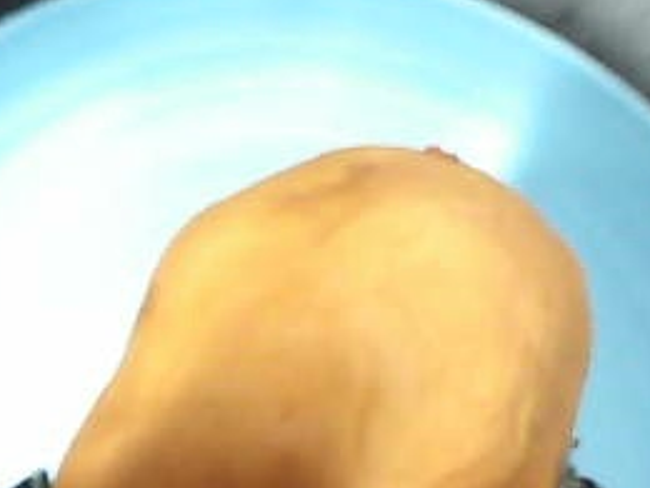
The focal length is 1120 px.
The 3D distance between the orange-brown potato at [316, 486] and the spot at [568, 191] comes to 5 inches.
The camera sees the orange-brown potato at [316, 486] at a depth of 4 inches.
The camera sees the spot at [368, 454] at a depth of 4 inches.
